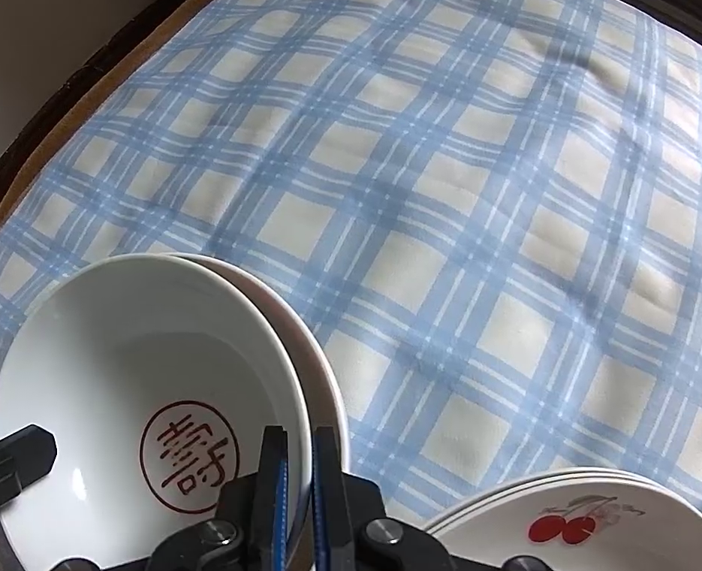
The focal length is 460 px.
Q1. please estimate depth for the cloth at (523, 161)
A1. I'd estimate 21.9 cm.

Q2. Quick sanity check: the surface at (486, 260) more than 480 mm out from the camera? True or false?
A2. False

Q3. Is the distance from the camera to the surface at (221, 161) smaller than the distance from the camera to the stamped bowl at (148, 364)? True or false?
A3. False

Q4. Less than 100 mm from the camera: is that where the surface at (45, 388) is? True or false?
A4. False

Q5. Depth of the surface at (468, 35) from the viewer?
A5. Depth: 27.2 cm.

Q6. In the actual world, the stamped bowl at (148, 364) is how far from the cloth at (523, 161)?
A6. It comes to 19.6 cm.

